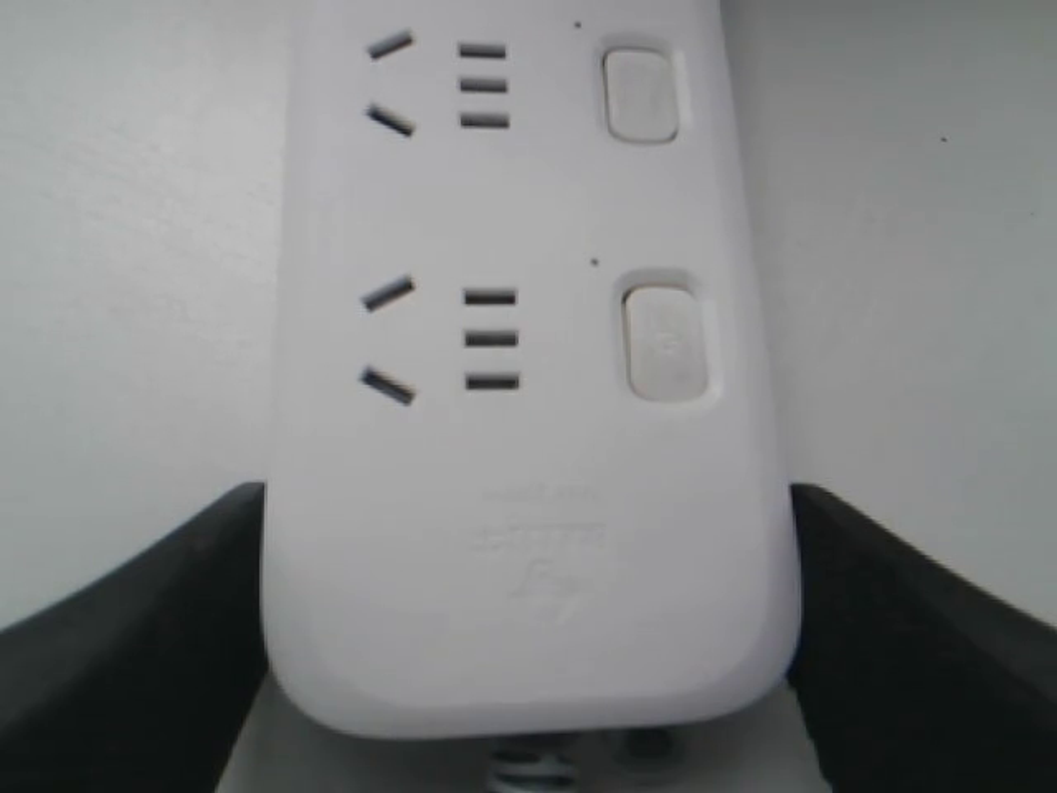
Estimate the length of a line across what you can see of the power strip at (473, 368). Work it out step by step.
True size ≈ 6.8 cm
Edges: (276, 368), (765, 368)
Apparent size = 765 - 276 = 489 px
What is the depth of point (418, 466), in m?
0.10
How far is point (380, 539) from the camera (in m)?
0.10
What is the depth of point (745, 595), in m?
0.10
